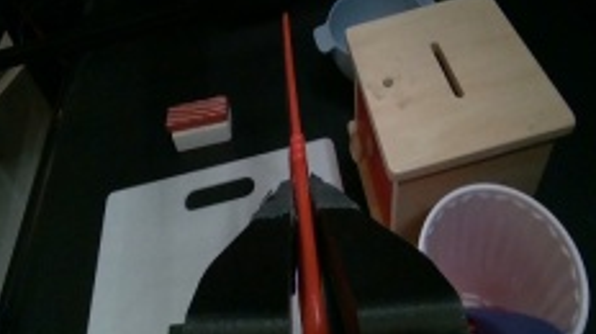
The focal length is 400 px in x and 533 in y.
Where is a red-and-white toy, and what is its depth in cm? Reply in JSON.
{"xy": [199, 119], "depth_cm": 48.2}
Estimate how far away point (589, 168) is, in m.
0.415
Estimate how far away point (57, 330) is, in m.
0.398
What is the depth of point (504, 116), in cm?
31.3
